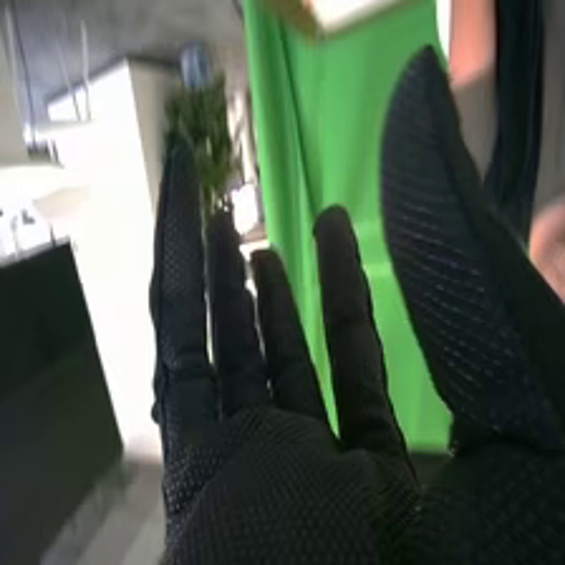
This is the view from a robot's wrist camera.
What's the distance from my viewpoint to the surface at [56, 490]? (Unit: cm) 62.3 cm
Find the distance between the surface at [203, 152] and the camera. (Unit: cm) 299.6 cm
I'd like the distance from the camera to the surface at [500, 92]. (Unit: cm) 63.8 cm
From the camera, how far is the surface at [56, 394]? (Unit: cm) 64.8 cm
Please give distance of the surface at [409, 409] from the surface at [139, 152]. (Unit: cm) 292.4 cm
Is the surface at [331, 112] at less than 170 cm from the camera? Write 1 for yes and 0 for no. 1
